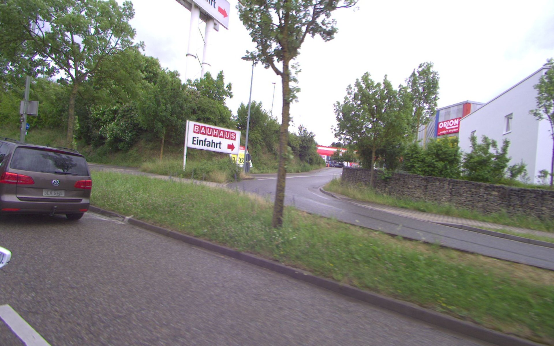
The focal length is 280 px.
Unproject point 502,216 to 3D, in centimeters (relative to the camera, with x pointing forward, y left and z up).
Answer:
(1100, -867, -135)

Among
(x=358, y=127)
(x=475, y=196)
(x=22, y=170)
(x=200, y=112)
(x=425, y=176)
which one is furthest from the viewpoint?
(x=200, y=112)

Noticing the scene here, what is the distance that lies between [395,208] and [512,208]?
174 inches

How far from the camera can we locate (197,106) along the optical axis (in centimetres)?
2828

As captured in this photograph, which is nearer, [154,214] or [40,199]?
[40,199]

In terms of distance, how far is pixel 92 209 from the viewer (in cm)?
582

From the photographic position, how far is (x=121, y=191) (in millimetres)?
9215

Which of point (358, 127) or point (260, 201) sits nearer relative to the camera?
point (260, 201)

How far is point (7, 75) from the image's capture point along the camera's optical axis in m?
15.4

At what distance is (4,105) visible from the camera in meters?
39.5

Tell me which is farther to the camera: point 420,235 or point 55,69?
point 55,69

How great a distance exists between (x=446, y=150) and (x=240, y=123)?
25637 mm

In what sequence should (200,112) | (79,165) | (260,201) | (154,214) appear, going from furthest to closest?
(200,112) → (260,201) → (154,214) → (79,165)

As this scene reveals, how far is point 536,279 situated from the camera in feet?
13.3

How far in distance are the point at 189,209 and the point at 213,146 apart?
1097 centimetres

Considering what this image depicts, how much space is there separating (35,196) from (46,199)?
18cm

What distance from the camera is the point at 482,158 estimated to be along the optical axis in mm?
12784

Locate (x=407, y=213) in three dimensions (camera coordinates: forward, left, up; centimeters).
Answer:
(1068, -485, -117)

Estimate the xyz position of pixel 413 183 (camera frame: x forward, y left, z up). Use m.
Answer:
(13.41, -6.36, -0.14)

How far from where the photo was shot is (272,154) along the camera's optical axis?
1489 inches

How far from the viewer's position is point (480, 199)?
38.9 ft

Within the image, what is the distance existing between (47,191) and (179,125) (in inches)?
805

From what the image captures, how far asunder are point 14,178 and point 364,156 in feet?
51.9
